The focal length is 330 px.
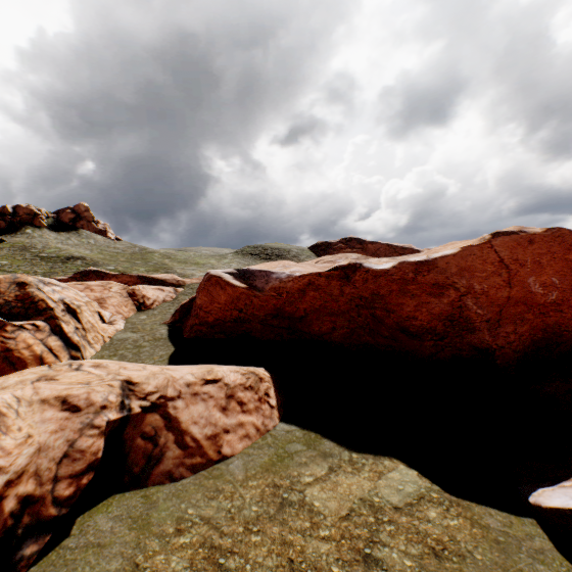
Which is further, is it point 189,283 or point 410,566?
point 189,283

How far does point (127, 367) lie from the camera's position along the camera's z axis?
15.3 meters

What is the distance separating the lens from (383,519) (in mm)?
11247

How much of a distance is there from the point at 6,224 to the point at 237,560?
7319 centimetres

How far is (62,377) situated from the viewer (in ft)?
44.9

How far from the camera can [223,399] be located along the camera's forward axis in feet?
50.5

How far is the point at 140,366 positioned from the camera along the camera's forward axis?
1568 centimetres

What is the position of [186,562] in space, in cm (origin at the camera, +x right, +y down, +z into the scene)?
(-282, 779, 953)

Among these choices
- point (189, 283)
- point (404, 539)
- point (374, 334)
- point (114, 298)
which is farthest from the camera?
point (189, 283)

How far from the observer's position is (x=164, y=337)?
2634 cm

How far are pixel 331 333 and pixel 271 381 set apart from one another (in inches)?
305

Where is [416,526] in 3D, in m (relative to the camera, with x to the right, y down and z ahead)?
(4.17, 7.71, 11.04)

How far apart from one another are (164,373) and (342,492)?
888 centimetres

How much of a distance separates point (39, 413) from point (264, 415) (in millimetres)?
9019

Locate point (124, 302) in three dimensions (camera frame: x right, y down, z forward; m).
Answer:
(-16.17, 1.66, 32.20)

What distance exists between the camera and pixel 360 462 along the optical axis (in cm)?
1374

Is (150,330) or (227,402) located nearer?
(227,402)

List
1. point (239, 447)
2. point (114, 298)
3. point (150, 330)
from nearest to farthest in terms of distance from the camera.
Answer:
point (239, 447) → point (150, 330) → point (114, 298)

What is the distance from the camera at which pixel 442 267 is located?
19440 millimetres

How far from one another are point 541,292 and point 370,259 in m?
14.4

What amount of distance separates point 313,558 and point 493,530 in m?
5.92

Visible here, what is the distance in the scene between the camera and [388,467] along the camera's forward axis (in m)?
13.5

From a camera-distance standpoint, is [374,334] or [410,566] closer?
[410,566]
